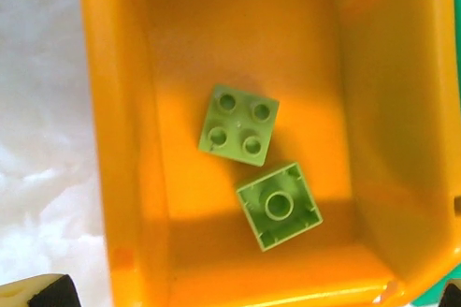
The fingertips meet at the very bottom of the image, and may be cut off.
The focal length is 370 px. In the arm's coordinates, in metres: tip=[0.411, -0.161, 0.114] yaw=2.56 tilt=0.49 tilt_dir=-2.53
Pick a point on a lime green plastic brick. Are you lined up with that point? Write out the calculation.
Lime green plastic brick: at (239, 116)
Going straight down, the gripper lands at: (219, 227)
Offset right in the image ≈ 0.007 m
Offset up in the image ≈ 0.055 m
Image right, in the arm's axes = (cos(yaw), sin(yaw)) = (cos(2.56), sin(2.56)) = (-0.836, 0.549)
Image up, in the arm's axes = (-sin(yaw), cos(yaw)) = (-0.549, -0.836)
Move = offset right · image right + offset up · image up = 0.007 · (-0.836, 0.549) + 0.055 · (-0.549, -0.836) = (-0.036, -0.042) m
Target = tip + move = (0.411, -0.161) + (-0.036, -0.042) = (0.375, -0.203) m
Length of the move = √((-0.036)² + (-0.042)²) = 0.055 m
Lined up (within 0.02 m)? 0.055 ≥ 0.02, so no
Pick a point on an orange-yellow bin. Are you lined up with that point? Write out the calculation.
Orange-yellow bin: at (331, 24)
Going straight down, the gripper lands at: (219, 227)
Offset right in the image ≈ 0.057 m
Offset up in the image ≈ 0.106 m
Image right, in the arm's axes = (cos(yaw), sin(yaw)) = (cos(2.56), sin(2.56)) = (-0.836, 0.549)
Image up, in the arm's axes = (-sin(yaw), cos(yaw)) = (-0.549, -0.836)
Move = offset right · image right + offset up · image up = 0.057 · (-0.836, 0.549) + 0.106 · (-0.549, -0.836) = (-0.106, -0.057) m
Target = tip + move = (0.411, -0.161) + (-0.106, -0.057) = (0.305, -0.218) m
Length of the move = √((-0.106)² + (-0.057)²) = 0.120 m
Lined up (within 0.02 m)? 0.120 ≥ 0.02, so no
